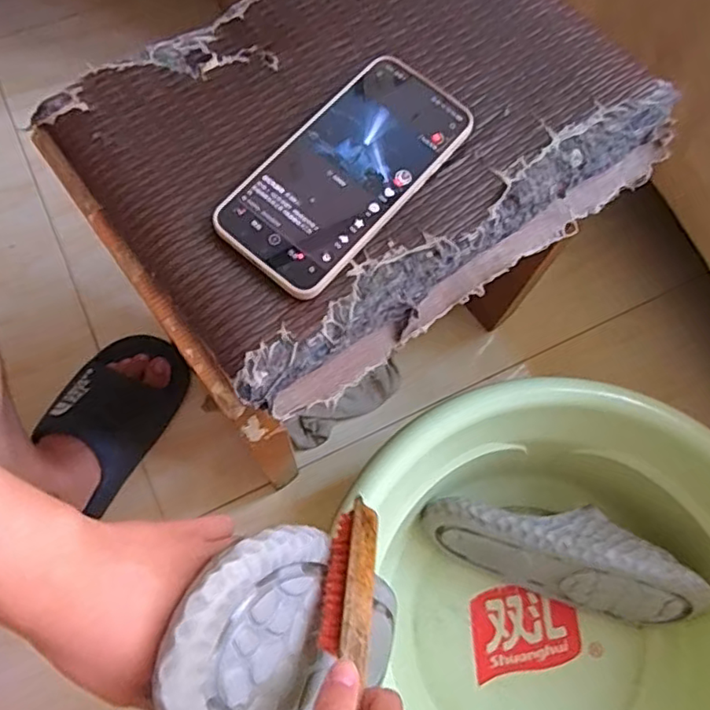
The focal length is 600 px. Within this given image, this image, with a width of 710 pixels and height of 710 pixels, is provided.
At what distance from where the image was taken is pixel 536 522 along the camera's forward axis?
0.608 metres

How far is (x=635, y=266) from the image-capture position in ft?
2.804

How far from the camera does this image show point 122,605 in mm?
290

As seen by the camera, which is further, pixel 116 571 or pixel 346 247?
pixel 346 247

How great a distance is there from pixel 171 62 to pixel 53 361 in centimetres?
48.9

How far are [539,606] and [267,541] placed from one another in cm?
47.4

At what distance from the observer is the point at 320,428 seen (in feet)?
2.375

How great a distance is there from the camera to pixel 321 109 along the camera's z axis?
1.231 feet

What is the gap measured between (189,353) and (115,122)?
0.160 m

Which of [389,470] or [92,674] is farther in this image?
[389,470]

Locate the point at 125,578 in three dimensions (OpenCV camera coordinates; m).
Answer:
(-0.113, 0.110, 0.293)

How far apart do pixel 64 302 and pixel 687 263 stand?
34.10 inches

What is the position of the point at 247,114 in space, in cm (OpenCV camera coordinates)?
(-7.0, -15.6, 38.5)

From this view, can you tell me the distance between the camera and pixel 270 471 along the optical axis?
719 mm

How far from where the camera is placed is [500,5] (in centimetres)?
42.2

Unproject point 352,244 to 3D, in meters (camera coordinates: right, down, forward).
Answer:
(-0.001, -0.065, 0.347)

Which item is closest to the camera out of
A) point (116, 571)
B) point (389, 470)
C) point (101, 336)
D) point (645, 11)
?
point (116, 571)

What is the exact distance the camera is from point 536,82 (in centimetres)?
40.0

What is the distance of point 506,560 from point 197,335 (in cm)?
45.1

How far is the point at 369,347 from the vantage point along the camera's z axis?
375mm

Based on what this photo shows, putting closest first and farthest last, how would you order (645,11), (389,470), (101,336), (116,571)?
(116,571) < (389,470) < (645,11) < (101,336)

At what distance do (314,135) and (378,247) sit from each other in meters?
0.081

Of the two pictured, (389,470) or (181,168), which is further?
(389,470)
